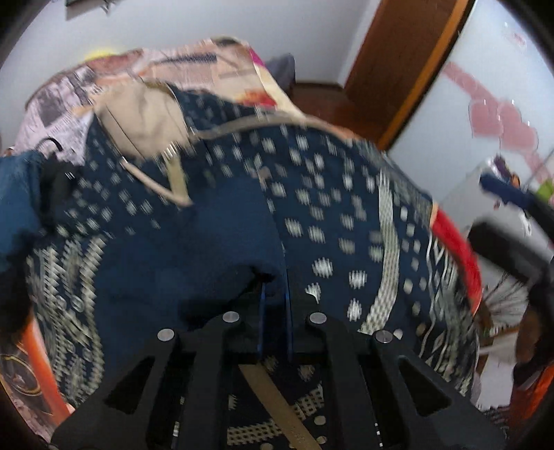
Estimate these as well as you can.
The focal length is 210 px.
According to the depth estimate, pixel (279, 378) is 4 inches from the camera.
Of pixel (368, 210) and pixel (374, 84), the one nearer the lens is pixel (368, 210).
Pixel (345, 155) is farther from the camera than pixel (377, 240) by 2 inches.
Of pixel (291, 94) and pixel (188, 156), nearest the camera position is pixel (188, 156).
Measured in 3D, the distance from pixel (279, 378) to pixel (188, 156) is 7 inches.
